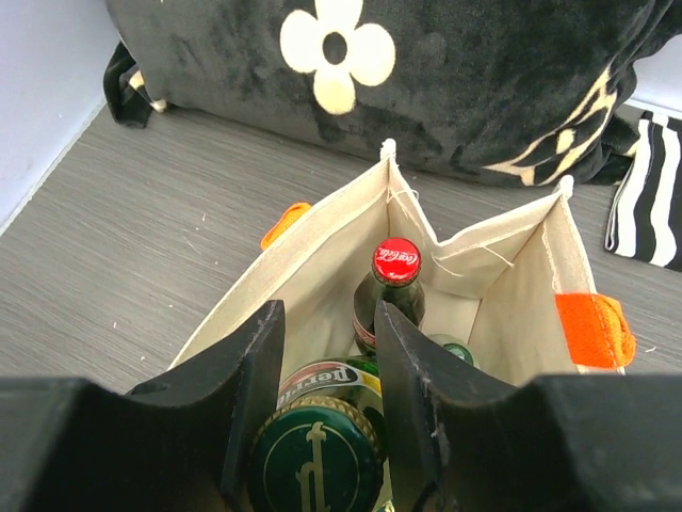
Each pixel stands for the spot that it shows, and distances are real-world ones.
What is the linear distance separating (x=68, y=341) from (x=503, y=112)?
1.734 ft

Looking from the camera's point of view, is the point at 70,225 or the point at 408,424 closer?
the point at 408,424

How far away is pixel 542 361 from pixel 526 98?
226 millimetres

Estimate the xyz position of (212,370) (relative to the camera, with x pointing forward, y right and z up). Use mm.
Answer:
(85, -25, -22)

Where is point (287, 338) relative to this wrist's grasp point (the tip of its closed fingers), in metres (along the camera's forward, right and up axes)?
(0.188, -0.036, -0.045)

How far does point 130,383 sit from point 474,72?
0.467 m

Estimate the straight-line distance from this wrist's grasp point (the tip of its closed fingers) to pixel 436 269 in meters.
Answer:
0.133

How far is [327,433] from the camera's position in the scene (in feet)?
0.352

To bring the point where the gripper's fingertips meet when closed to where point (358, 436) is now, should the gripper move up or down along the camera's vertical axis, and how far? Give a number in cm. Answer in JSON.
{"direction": "down", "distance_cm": 2.8}

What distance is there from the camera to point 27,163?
1.888ft

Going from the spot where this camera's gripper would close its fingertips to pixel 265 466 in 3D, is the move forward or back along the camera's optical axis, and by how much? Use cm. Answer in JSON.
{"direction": "back", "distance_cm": 4.1}

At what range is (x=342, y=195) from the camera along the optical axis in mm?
247

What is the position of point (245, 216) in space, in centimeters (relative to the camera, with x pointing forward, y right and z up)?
(52.8, -11.3, 5.6)

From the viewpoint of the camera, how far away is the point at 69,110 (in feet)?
1.982

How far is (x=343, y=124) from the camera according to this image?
418 mm

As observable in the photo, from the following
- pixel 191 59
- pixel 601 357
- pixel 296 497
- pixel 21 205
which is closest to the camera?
pixel 296 497

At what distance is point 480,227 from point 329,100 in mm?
229

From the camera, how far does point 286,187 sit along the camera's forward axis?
53.8 cm

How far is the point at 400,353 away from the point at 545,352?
0.204 m

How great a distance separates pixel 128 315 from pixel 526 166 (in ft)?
1.573

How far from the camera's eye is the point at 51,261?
529 millimetres

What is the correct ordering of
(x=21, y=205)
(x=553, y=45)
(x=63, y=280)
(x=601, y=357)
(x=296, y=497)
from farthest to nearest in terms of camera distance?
1. (x=21, y=205)
2. (x=63, y=280)
3. (x=553, y=45)
4. (x=601, y=357)
5. (x=296, y=497)

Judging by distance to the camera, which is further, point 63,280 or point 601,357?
point 63,280

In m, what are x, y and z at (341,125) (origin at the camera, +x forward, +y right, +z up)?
(0.420, 0.006, 0.136)

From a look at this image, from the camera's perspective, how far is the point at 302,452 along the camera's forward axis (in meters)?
0.108

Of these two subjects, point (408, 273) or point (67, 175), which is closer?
point (408, 273)

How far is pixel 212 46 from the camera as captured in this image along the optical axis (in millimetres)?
404
